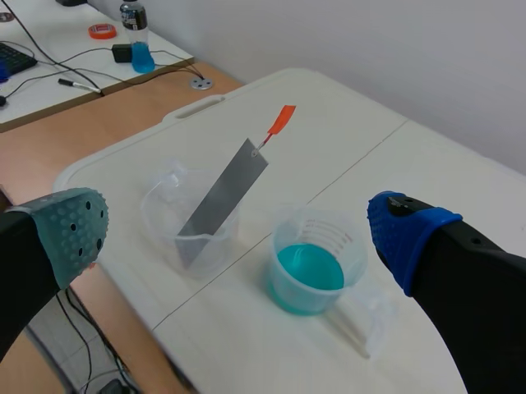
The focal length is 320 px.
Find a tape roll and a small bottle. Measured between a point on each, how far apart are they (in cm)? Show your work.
Tape roll: pixel (103, 30), depth ≈ 115.7 cm
Small bottle: pixel (141, 50), depth ≈ 98.2 cm
Offset across the image ≈ 26.2 cm
Depth offset = 115.7 − 98.2 = 17.5 cm
Total distance = √(offset across the image² + depth offset²) = √(26.2² + 17.5²) = 31.5 cm
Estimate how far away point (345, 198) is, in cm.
45.7
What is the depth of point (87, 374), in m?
1.085
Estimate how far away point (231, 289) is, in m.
0.351
